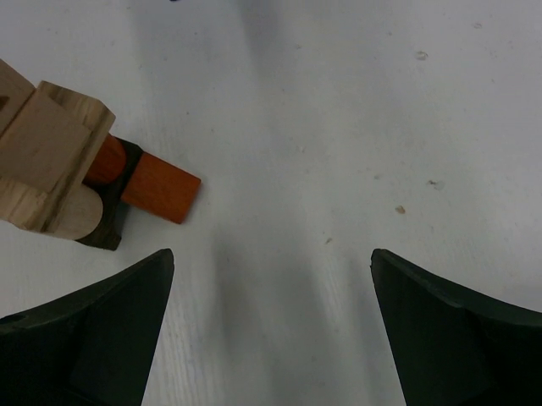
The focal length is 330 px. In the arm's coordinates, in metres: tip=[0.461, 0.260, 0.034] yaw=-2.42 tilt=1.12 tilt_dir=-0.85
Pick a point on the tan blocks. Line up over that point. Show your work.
Tan blocks: at (46, 161)
Spot straight below the gripper: (275, 257)
Offset right in the picture ≈ -0.084 m
Offset up in the picture ≈ 0.027 m
Picture right, in the arm's axes = (cos(yaw), sin(yaw)) = (cos(-2.42), sin(-2.42)) = (-0.751, -0.661)
Picture up, in the arm's axes = (-sin(yaw), cos(yaw)) = (0.661, -0.751)
Move = offset right * picture right + offset up * picture up = -0.084 * (-0.751, -0.661) + 0.027 * (0.661, -0.751) = (0.081, 0.035) m
Target = tip + move = (0.461, 0.260) + (0.081, 0.035) = (0.542, 0.295) m
Distance to move = sqrt(0.081^2 + 0.035^2) = 0.088 m
Already lined up (within 0.02 m)? 0.088 >= 0.02, so no
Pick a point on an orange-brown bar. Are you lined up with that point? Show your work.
Orange-brown bar: at (161, 187)
Spot straight below the gripper: (275, 257)
Offset right in the picture ≈ -0.064 m
Offset up in the picture ≈ 0.038 m
Picture right, in the arm's axes = (cos(yaw), sin(yaw)) = (cos(-2.42), sin(-2.42)) = (-0.751, -0.661)
Picture up, in the arm's axes = (-sin(yaw), cos(yaw)) = (0.661, -0.751)
Move = offset right * picture right + offset up * picture up = -0.064 * (-0.751, -0.661) + 0.038 * (0.661, -0.751) = (0.073, 0.014) m
Target = tip + move = (0.461, 0.260) + (0.073, 0.014) = (0.534, 0.274) m
Distance to move = sqrt(0.073^2 + 0.014^2) = 0.074 m
Lined up (within 0.02 m)? 0.074 >= 0.02, so no
